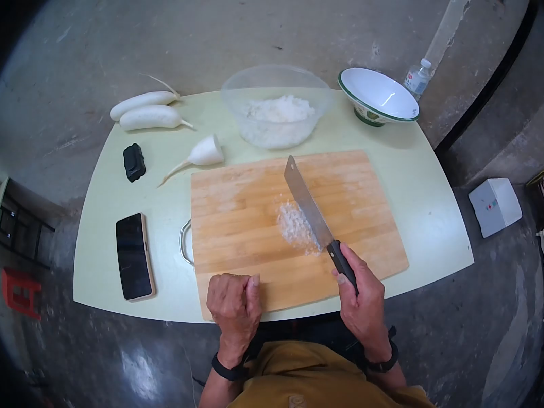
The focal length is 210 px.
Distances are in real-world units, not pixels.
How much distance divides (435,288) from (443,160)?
1325 mm

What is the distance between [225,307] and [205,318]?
0.302 feet

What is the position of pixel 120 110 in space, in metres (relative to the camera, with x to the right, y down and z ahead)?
(-0.470, -0.280, 0.464)

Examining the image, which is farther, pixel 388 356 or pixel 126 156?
pixel 126 156

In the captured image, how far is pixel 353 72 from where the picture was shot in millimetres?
492

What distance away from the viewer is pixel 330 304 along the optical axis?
0.306 m

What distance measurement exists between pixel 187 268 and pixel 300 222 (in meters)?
0.214

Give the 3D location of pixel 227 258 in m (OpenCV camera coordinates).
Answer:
(-0.075, 0.089, 0.331)

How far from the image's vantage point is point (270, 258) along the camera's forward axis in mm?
329

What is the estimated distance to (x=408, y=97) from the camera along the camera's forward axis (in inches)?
17.12

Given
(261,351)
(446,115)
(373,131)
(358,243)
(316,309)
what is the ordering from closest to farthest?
(316,309)
(358,243)
(261,351)
(373,131)
(446,115)

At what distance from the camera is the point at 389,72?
48.2 centimetres

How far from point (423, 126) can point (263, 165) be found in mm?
698

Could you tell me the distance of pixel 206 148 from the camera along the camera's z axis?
390 millimetres

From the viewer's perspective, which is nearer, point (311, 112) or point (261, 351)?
point (261, 351)

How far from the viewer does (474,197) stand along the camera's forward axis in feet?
3.772

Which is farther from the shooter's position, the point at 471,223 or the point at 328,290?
the point at 471,223

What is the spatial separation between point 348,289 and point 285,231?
144 millimetres

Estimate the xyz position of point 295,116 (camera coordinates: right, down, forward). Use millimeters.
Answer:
(49, -198, 441)

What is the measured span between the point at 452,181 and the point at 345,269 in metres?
2.008

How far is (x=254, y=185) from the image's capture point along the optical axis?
0.388m

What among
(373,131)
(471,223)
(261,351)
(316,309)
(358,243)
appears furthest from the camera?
(471,223)

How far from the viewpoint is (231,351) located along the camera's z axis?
25.3 cm
